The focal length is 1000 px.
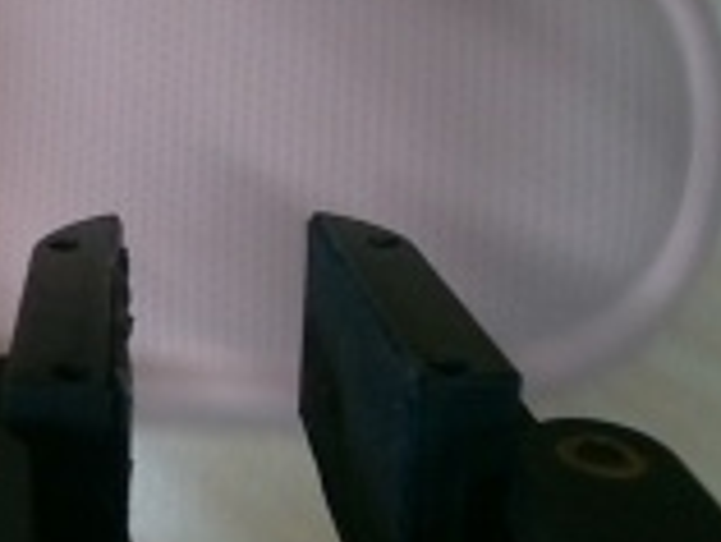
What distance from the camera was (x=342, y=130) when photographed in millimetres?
144

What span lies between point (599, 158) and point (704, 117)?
0.054ft

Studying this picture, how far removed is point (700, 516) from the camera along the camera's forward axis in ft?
0.236

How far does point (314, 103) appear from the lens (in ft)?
0.473

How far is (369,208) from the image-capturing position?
0.145 m

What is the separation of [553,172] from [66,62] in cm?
7.1

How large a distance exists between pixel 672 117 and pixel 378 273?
2.84 inches

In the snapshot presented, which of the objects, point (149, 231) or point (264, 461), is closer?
point (149, 231)

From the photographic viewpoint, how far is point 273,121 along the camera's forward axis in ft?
0.471

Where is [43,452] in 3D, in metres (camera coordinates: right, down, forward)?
(-0.024, 0.014, 0.073)

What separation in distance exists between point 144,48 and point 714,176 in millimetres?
82

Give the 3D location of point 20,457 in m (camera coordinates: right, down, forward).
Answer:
(-0.024, 0.013, 0.069)

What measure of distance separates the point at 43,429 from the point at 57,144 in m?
0.079

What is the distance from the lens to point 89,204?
0.143m

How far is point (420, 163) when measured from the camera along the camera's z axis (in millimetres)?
145

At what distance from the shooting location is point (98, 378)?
7.3 cm

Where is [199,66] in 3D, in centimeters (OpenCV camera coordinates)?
(-2.3, -3.0, 14.3)

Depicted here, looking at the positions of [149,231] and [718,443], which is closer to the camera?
[149,231]

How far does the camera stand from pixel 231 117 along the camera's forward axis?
0.143m

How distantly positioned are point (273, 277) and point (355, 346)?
0.187ft
